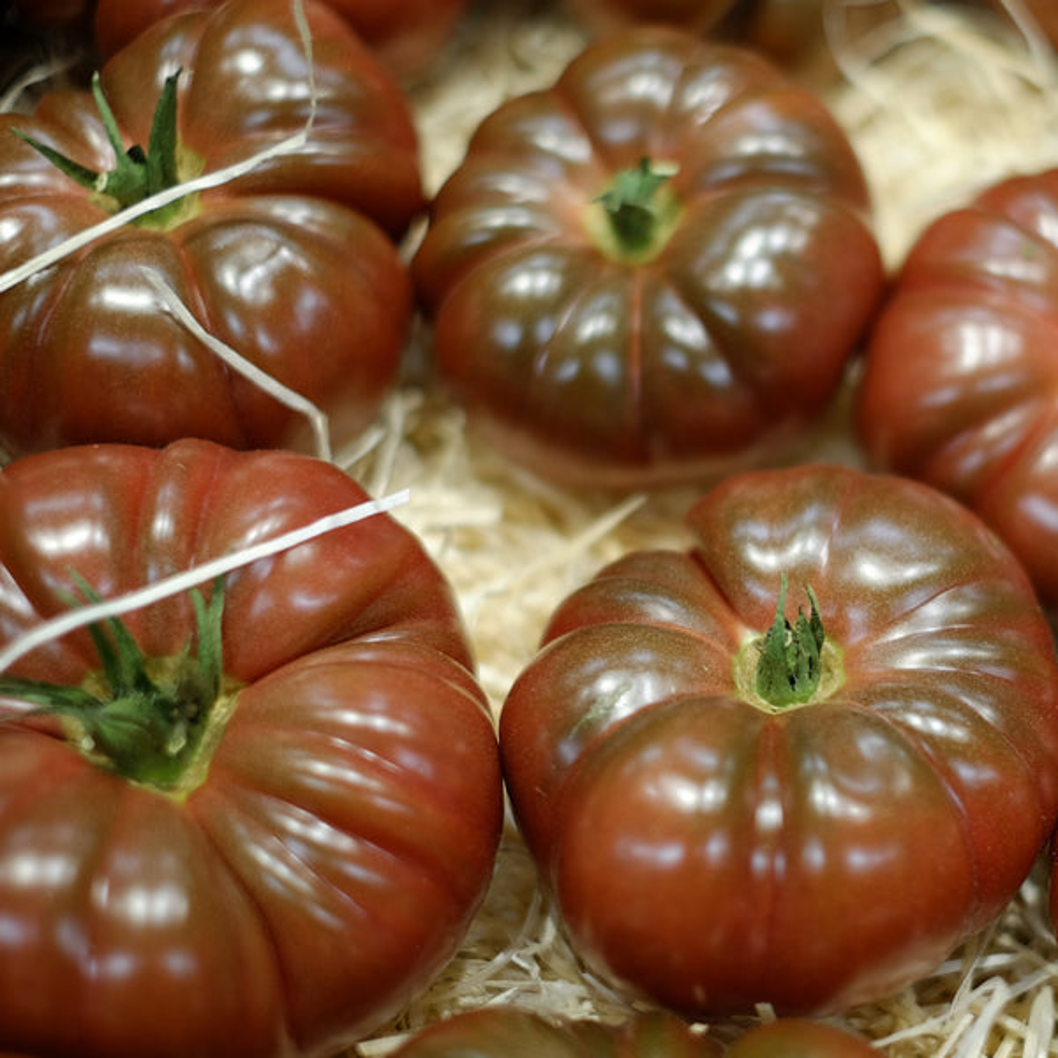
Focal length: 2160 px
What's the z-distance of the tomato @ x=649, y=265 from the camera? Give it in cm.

Somewhere near 42.6 cm.

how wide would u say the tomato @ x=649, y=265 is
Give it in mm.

About 93 mm across.

